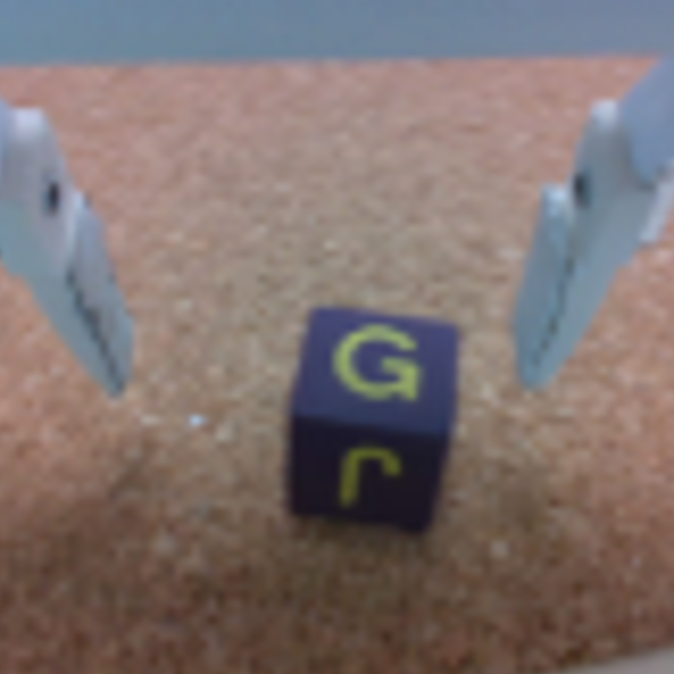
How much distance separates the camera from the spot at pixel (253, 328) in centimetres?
24.4 centimeters
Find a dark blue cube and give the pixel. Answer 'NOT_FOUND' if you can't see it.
(378, 411)
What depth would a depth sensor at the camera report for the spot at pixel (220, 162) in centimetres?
30.0 centimeters
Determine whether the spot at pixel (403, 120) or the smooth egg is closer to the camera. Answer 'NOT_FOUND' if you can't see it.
NOT_FOUND
